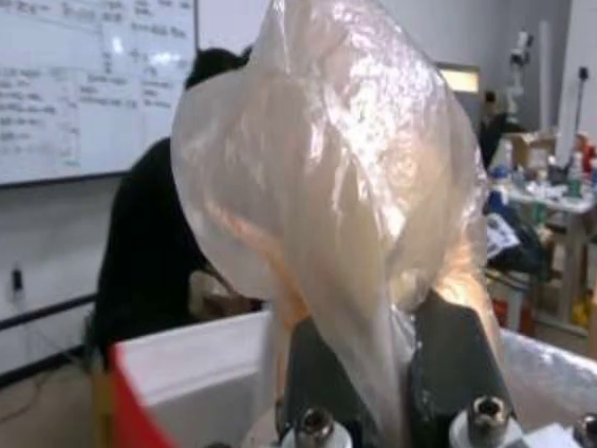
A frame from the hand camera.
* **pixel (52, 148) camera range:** 242.3 centimetres
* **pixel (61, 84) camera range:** 242.0 centimetres
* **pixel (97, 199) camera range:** 280.1 centimetres
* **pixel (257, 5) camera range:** 328.8 centimetres
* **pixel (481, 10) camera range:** 592.8 centimetres
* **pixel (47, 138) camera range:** 239.9 centimetres
